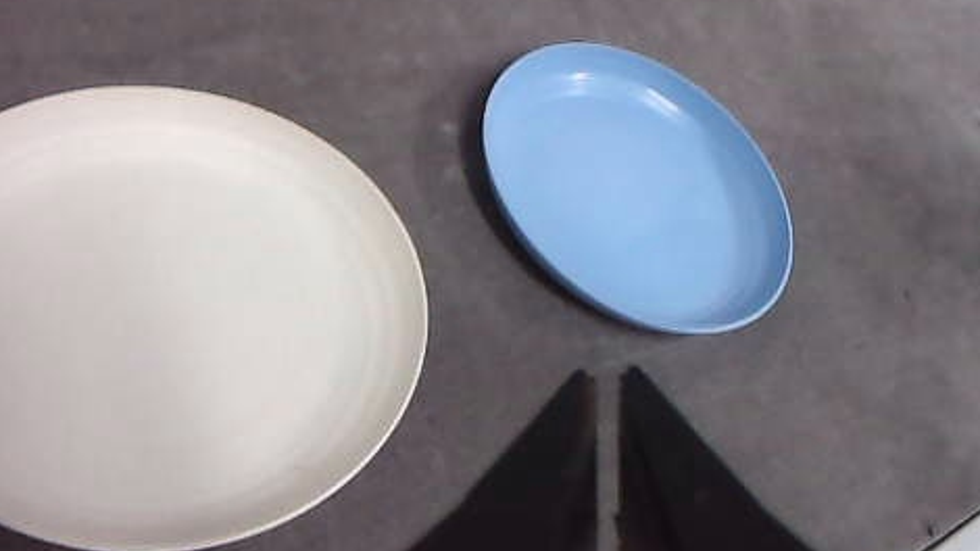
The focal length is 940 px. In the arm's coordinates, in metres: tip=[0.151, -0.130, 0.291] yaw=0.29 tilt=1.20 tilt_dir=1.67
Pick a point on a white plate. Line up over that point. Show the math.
White plate: pixel (144, 305)
Where the gripper would land: below the image
Error right in the image ≈ -0.083 m
Error up in the image ≈ 0.169 m
Image right, in the arm's axes = (cos(yaw), sin(yaw)) = (cos(0.29), sin(0.29)) = (0.958, 0.286)
Image up, in the arm's axes = (-sin(yaw), cos(yaw)) = (-0.286, 0.958)
Move = error right * image right + error up * image up = -0.083 * (0.958, 0.286) + 0.169 * (-0.286, 0.958) = (-0.128, 0.138) m
Goal = tip + move = (0.151, -0.130) + (-0.128, 0.138) = (0.023, 0.008) m
Length of the move = sqrt((-0.128)^2 + 0.138^2) = 0.188 m
Lined up already (within 0.02 m)? 0.188 >= 0.02, so no
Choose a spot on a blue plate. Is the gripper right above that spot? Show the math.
Blue plate: pixel (637, 184)
Where the gripper would land: below the image
Error right in the image ≈ 0.138 m
Error up in the image ≈ 0.324 m
Image right, in the arm's axes = (cos(yaw), sin(yaw)) = (cos(0.29), sin(0.29)) = (0.958, 0.286)
Image up, in the arm's axes = (-sin(yaw), cos(yaw)) = (-0.286, 0.958)
Move = error right * image right + error up * image up = 0.138 * (0.958, 0.286) + 0.324 * (-0.286, 0.958) = (0.040, 0.350) m
Goal = tip + move = (0.151, -0.130) + (0.040, 0.350) = (0.191, 0.220) m
Length of the move = sqrt(0.040^2 + 0.350^2) = 0.352 m
Lined up (within 0.02 m)? 0.352 >= 0.02, so no
